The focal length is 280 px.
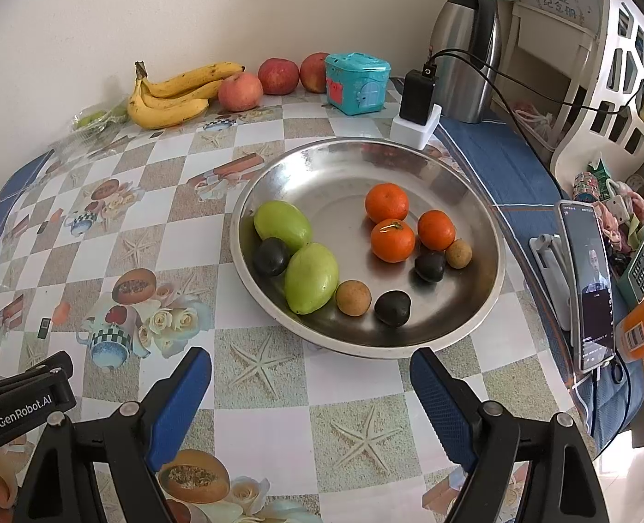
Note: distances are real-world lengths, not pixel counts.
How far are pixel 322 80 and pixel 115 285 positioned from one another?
43.1 cm

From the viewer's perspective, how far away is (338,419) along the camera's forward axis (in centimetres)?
16.4

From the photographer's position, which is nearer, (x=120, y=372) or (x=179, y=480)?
(x=179, y=480)

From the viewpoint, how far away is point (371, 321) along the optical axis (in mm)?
205

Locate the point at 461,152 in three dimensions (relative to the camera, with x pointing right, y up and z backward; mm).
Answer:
(196, 153, -342)

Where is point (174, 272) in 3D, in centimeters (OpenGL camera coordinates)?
(-13.2, -0.9, -23.0)

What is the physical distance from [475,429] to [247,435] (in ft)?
0.487

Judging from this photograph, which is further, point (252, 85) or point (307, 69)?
point (307, 69)

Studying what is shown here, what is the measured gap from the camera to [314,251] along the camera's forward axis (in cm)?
19.9

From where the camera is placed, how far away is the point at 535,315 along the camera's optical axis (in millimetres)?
205

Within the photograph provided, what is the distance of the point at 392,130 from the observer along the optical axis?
34.1 centimetres

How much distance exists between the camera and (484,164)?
33.0 cm

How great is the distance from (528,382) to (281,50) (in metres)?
0.618

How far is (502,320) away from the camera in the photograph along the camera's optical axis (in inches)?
8.01

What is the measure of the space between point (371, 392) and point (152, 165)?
376mm

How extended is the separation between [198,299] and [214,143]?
235mm

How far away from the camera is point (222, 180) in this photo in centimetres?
29.8

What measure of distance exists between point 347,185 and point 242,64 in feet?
1.266

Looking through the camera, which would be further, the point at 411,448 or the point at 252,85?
the point at 252,85

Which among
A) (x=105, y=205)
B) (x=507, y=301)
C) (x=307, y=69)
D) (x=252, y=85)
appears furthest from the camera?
(x=307, y=69)

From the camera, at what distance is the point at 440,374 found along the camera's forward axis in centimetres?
8.7

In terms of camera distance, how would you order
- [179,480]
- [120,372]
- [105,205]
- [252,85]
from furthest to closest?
[252,85] > [105,205] > [120,372] > [179,480]

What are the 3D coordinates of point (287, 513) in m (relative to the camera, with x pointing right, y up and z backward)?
(-0.019, -0.155, -0.122)
